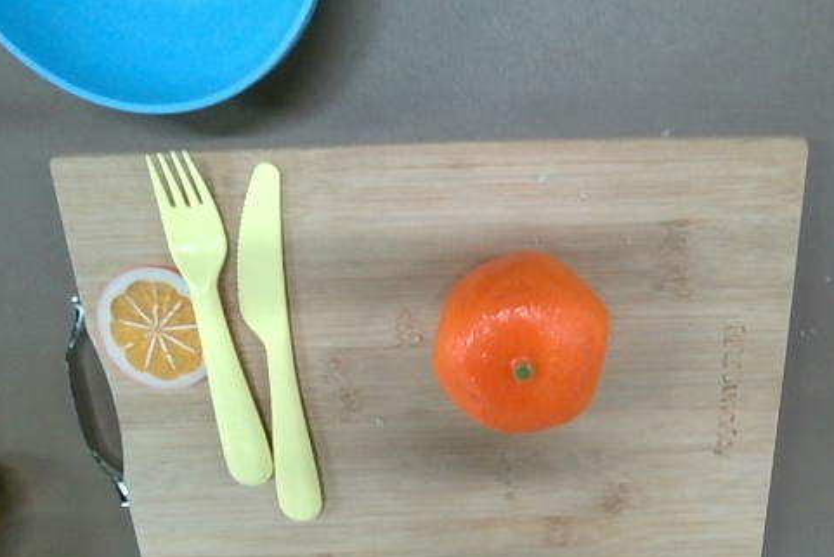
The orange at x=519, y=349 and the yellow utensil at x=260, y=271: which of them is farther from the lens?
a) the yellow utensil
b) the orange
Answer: a) the yellow utensil
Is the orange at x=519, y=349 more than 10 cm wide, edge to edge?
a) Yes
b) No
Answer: b) No
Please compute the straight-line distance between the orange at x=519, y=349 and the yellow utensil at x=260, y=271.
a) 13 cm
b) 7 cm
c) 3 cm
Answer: a) 13 cm
